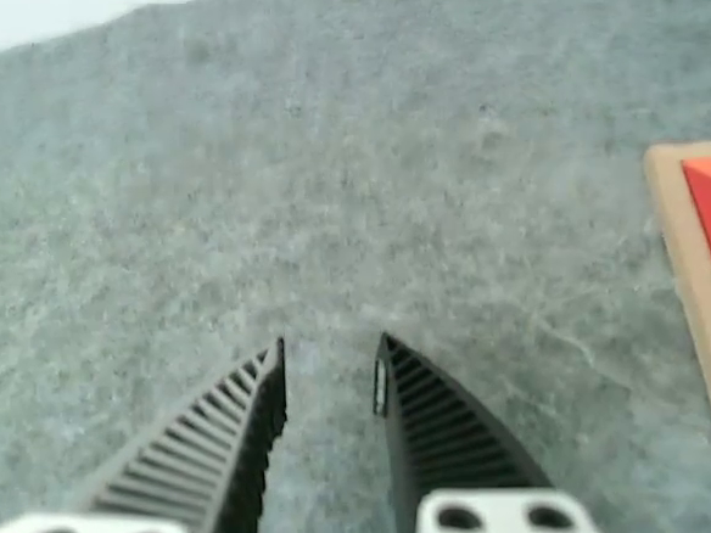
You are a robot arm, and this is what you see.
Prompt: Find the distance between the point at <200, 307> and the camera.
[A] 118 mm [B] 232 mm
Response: B

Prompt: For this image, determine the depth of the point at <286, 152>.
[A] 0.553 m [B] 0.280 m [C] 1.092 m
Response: B

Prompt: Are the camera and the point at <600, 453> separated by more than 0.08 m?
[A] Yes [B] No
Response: A

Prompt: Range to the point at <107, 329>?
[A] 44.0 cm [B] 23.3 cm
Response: B

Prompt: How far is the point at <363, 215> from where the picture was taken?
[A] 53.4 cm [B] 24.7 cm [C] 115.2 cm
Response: B

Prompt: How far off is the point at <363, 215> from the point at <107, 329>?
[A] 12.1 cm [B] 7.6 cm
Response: A

